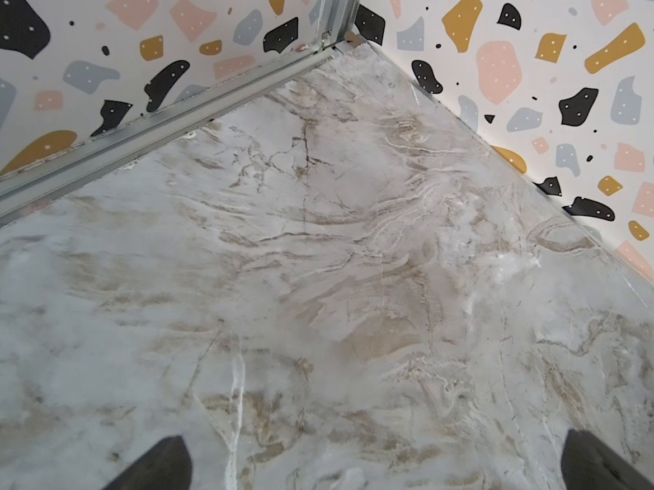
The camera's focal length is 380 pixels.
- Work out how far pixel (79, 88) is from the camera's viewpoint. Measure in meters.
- 0.322 meters
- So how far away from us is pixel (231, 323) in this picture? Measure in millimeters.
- 258 millimeters
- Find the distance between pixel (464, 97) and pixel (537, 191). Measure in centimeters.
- 14.2 centimeters
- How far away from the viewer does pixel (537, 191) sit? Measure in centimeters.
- 43.8 centimeters
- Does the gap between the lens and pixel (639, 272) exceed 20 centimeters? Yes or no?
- Yes
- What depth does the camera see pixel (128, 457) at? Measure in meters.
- 0.213 meters
